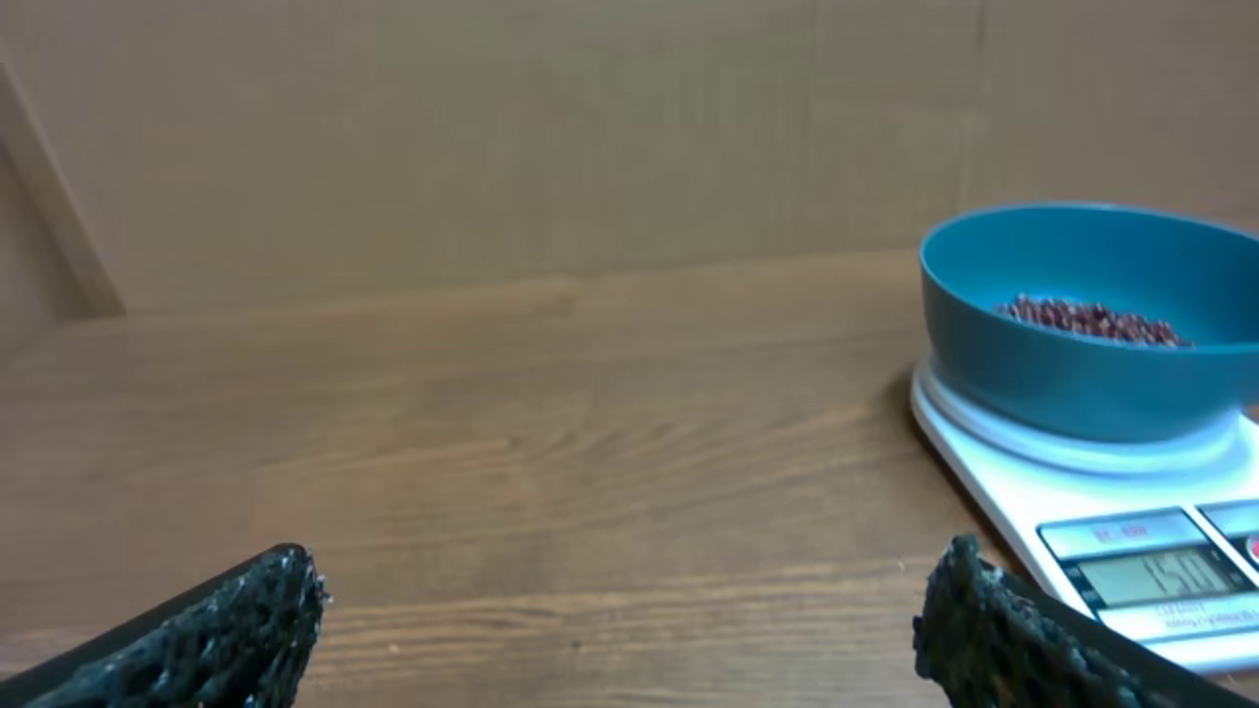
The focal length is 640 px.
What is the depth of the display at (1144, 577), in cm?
25.8
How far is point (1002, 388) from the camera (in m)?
0.298
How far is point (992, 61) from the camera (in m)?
0.536
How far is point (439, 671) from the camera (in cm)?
26.3
